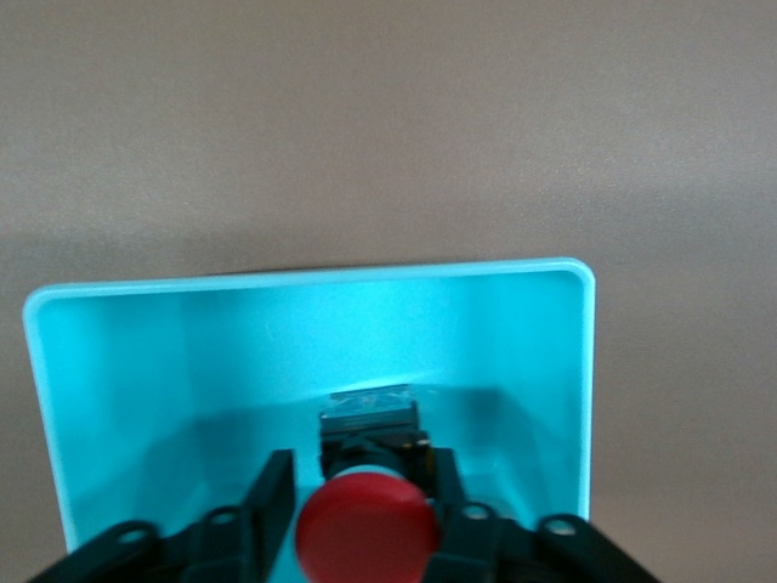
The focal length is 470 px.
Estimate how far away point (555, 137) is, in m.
0.18
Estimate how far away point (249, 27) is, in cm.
17.0
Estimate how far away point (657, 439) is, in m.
0.20
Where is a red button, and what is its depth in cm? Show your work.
Position in the image: (368, 525)
Opposite edges: (296, 527), (436, 527)
Apparent size = 436 - 296 = 140 px
Physical size ≈ 3.6 cm
Depth = focal length * physical size / apparent size = 470 * 3.6 / 140 = 12.1 cm
